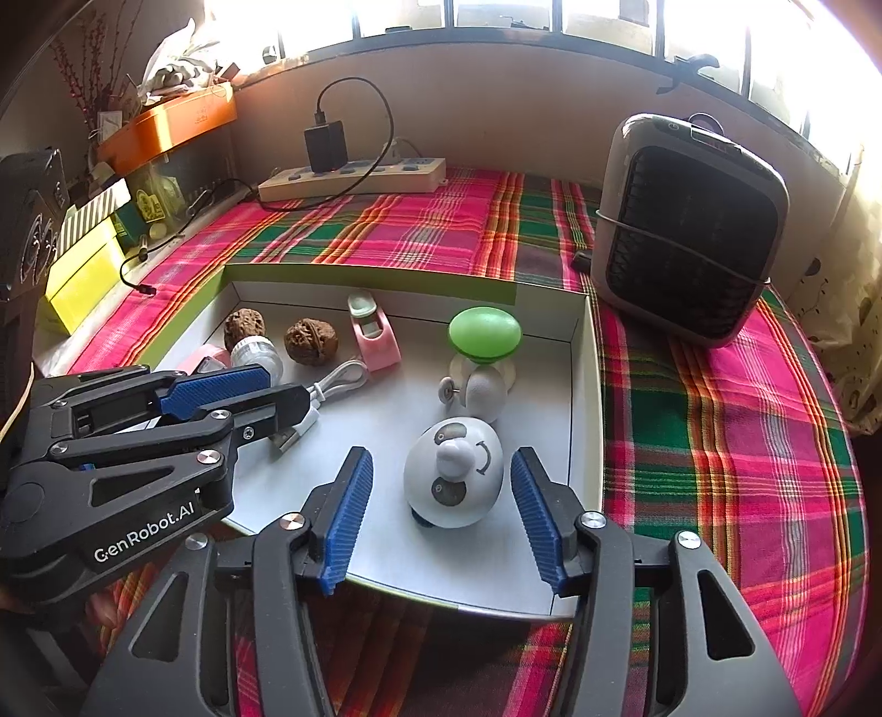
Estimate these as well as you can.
[request] After releasing the white panda-face toy, which way in the camera image should the wrist move to get to the grey space heater, right or left?
[reply] right
[request] Reading the image from its left edge, does the white panda-face toy come later than the grey space heater?
[reply] no
[request] In top-left-origin pixel coordinates, would checking whether the y of the grey space heater exceeds the y of the white panda-face toy return true?
[reply] no
